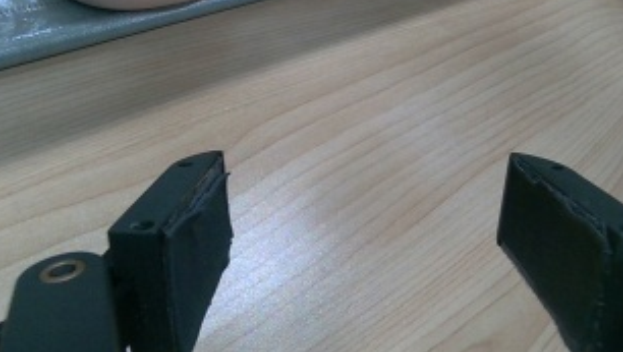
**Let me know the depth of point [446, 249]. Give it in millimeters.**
around 184 mm

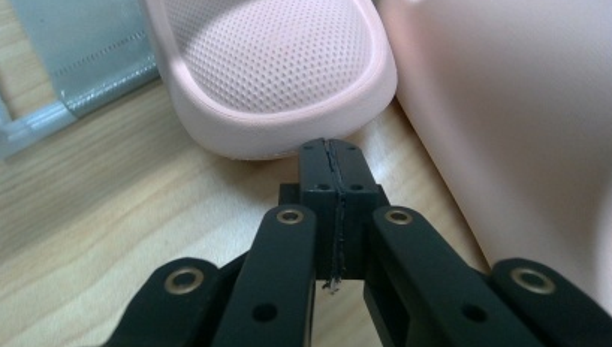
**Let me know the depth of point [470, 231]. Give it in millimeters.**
around 132 mm

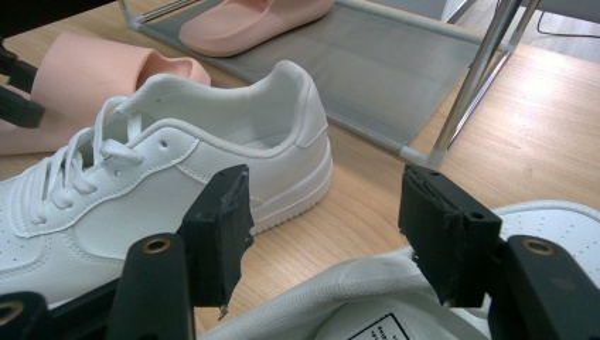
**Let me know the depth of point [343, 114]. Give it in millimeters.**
around 323 mm

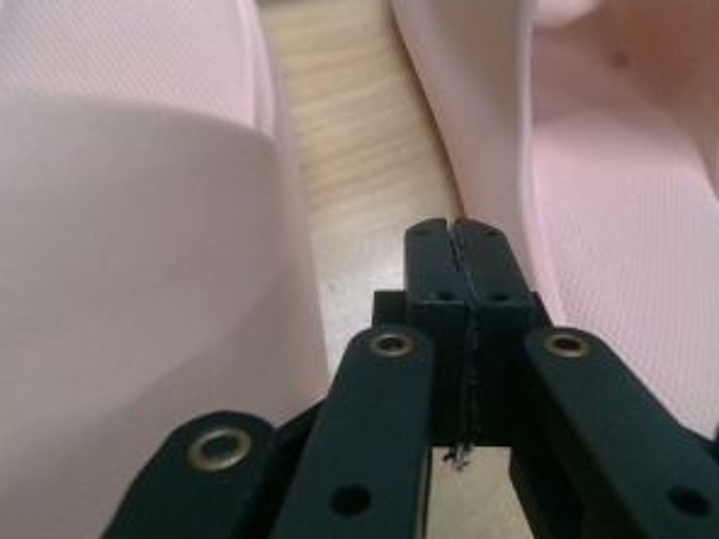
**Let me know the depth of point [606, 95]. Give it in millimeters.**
around 196 mm

